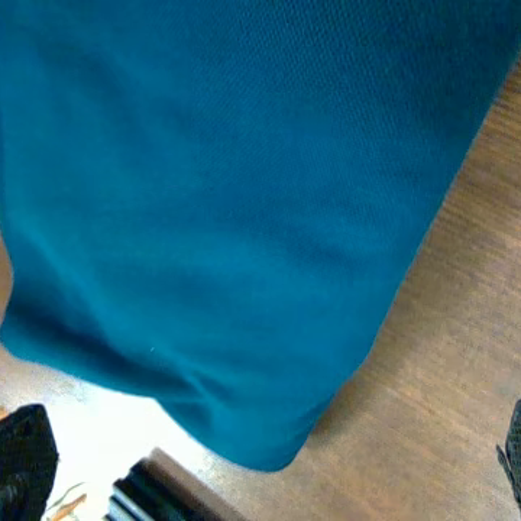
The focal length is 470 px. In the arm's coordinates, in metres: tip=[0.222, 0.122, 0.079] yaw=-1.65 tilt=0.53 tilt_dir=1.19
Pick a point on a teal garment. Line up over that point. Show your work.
Teal garment: pixel (227, 138)
Going straight down, the gripper lands at: (375, 323)
Offset right in the image ≈ -0.042 m
Offset up in the image ≈ 0.054 m
Image right, in the arm's axes = (cos(yaw), sin(yaw)) = (cos(-1.65), sin(-1.65)) = (-0.079, -0.997)
Image up, in the arm's axes = (-sin(yaw), cos(yaw)) = (0.997, -0.079)
Move = offset right · image right + offset up · image up = -0.042 · (-0.079, -0.997) + 0.054 · (0.997, -0.079) = (0.057, 0.038) m
Goal = tip + move = (0.222, 0.122) + (0.057, 0.038) = (0.279, 0.160) m
Length of the move = √(0.057² + 0.038²) = 0.069 m
Lined up before the move (within 0.02 m)? 0.069 ≥ 0.02, so no
